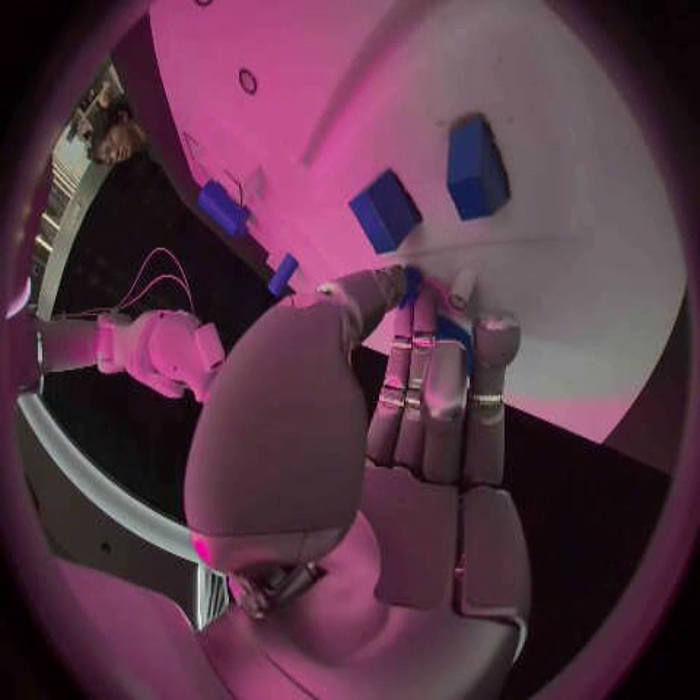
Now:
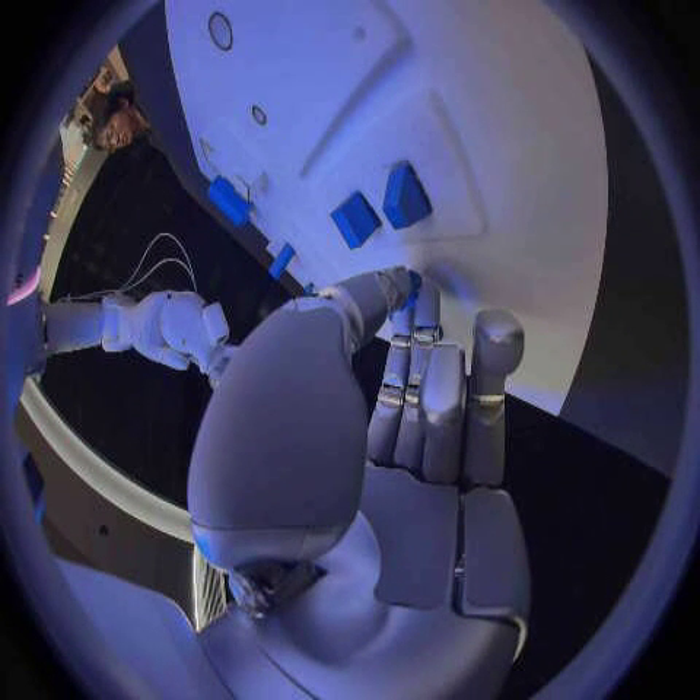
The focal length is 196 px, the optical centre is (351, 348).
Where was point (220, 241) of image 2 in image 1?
[220, 256]
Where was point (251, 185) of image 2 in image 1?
[243, 184]
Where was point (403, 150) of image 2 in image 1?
[473, 101]
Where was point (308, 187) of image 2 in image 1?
[314, 176]
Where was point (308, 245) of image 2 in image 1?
[314, 255]
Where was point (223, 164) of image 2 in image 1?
[212, 161]
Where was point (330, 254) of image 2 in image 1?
[341, 265]
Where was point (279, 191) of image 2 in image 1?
[277, 189]
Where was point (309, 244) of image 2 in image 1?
[315, 253]
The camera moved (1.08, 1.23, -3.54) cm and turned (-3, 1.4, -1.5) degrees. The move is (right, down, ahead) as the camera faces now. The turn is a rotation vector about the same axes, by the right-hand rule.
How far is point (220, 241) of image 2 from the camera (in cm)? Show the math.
In image 1: (220, 256)
Lens distortion: too large to triangulate
Depth by eye ≈ 51.1 cm
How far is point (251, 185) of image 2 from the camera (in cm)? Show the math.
In image 1: (243, 184)
Lens distortion: too large to triangulate
Depth by eye ≈ 13.8 cm
